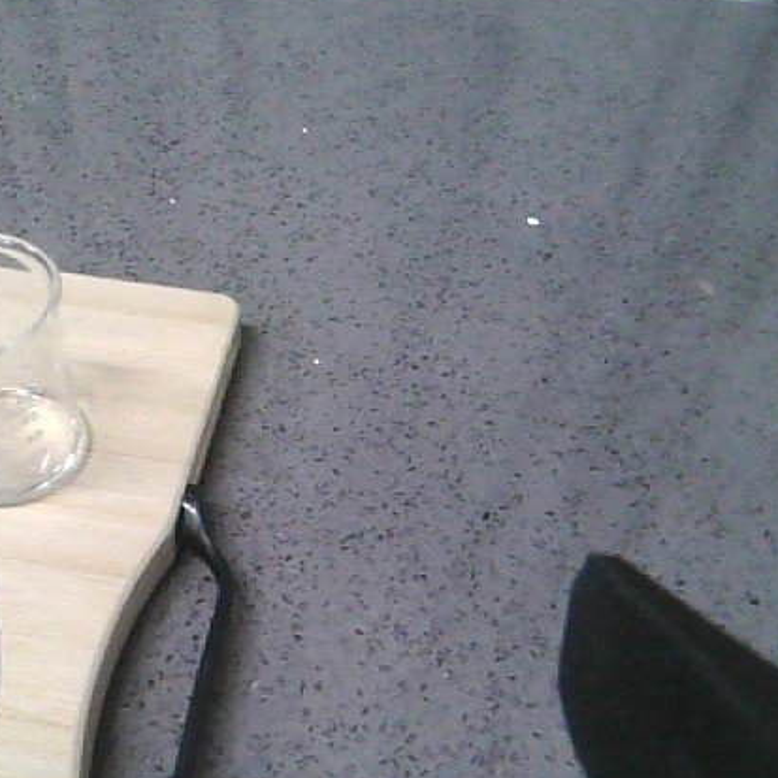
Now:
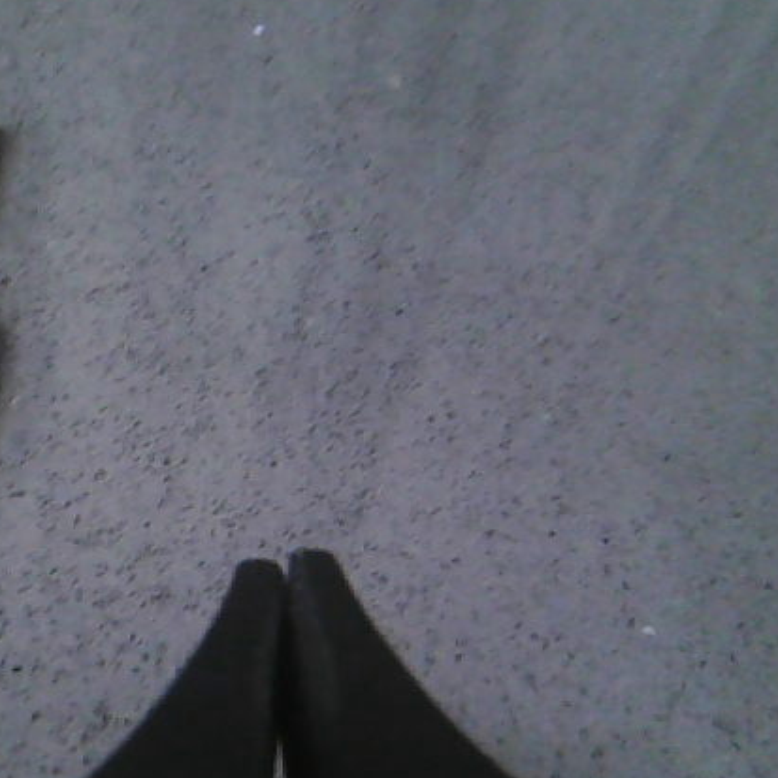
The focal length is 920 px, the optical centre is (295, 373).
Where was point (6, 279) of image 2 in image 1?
[248, 512]
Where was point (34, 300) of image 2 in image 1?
[281, 545]
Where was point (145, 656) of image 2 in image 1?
out of view
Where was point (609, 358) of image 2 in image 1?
out of view
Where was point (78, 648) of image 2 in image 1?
out of view
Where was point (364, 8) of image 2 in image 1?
[656, 199]
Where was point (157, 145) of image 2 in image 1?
[423, 353]
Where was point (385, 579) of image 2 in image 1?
out of view
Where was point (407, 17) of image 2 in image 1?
[710, 211]
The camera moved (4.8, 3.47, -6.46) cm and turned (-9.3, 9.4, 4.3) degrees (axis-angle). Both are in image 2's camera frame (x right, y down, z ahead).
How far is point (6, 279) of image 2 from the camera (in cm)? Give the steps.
Match in image 1: (248, 512)
Lens distortion: small
Corrected for the turn = (248, 512) rotated by (9.3, -9.4, -4.3) degrees = (100, 372)
Parallax in x = 100 - 6 = 94 px
Pixels from centre = 100 - 295 = -195 px
Depth = (focal length * move right - pixels from centre * move ahead) / parallax = (920 * 4.8 - (-195) * (-6.46)) / 94 = (4416 - 1259.7) / 94 = 3156.3 / 94 = 33.6 cm
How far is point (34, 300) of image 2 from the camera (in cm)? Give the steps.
Match in image 1: (281, 545)
Lens distortion: small
Corrected for the turn = (281, 545) rotated by (9.3, -9.4, -4.3) degrees = (137, 401)
Parallax in x = 137 - 34 = 103 px
Pixels from centre = 137 - 295 = -158 px
Depth = (focal length * move right - pixels from centre * move ahead) / parallax = (920 * 4.8 - (-158) * (-6.46)) / 103 = (4416 - 1020.68) / 103 = 3395.32 / 103 = 33.0 cm
